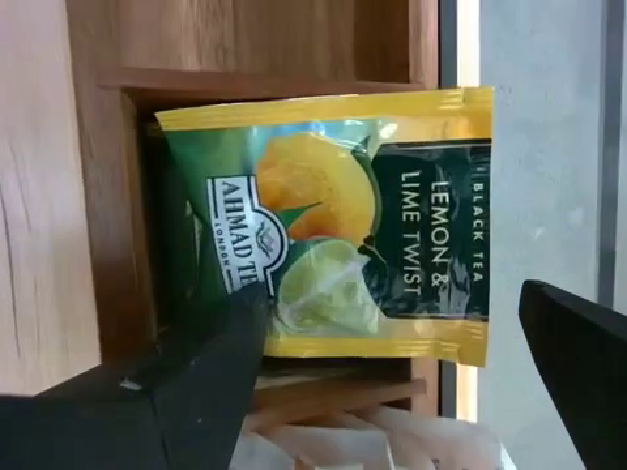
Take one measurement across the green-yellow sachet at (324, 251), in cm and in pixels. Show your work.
Actual size ≈ 6.4 cm
Endpoints: (324, 97), (324, 355)
Apparent size = 355 − 97 = 258 px
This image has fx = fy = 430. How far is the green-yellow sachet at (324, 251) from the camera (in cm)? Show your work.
Depth = focal length × actual size / apparent size = 430 × 6.4 / 258 = 10.7 cm
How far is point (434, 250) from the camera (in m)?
0.104
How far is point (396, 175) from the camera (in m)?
0.102
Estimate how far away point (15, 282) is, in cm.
12.1
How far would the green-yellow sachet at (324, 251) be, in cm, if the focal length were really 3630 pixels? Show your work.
Depth = focal length × actual size / apparent size = 3630 × 6.4 / 258 = 90.0 cm
